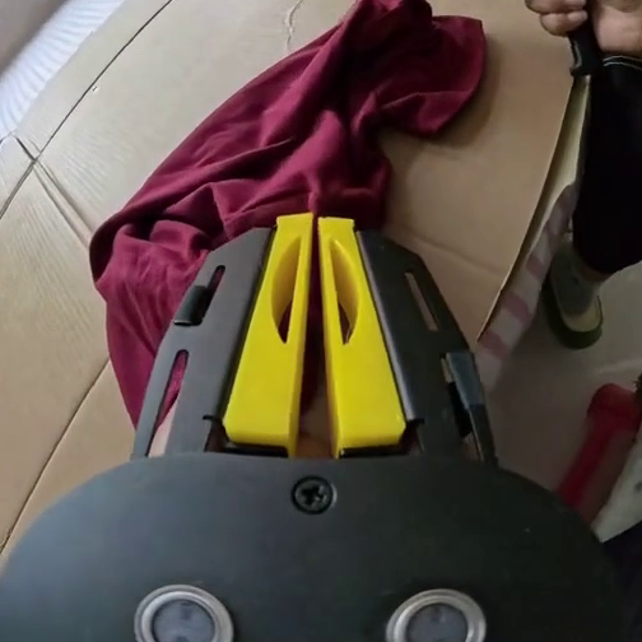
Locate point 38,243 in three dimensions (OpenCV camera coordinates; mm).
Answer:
(-507, -106, 516)

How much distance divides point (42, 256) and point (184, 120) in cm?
34.5

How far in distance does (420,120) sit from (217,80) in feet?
1.143

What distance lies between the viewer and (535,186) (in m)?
0.274

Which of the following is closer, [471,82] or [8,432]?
[471,82]

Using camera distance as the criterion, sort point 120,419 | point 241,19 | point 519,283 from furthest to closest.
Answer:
point 241,19 > point 120,419 > point 519,283

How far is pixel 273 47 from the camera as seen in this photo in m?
0.429

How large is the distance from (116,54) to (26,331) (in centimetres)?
69.5

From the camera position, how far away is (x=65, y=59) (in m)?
0.810

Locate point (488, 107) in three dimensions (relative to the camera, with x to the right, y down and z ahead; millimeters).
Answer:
(177, -204, 298)

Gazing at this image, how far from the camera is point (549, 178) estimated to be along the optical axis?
0.270m

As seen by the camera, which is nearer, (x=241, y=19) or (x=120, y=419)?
(x=120, y=419)

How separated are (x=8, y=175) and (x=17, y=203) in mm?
206

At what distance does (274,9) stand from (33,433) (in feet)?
2.591

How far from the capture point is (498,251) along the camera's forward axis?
10.94 inches

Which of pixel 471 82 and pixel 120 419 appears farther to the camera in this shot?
pixel 120 419

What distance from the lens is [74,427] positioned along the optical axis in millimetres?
394

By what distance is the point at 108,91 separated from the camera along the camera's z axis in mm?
574

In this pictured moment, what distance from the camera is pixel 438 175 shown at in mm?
304

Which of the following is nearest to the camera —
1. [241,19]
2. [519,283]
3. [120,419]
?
[519,283]

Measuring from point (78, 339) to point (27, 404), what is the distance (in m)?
0.159

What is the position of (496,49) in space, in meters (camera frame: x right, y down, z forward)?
(0.214, -0.297, 0.307)

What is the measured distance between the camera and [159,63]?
52.9 centimetres
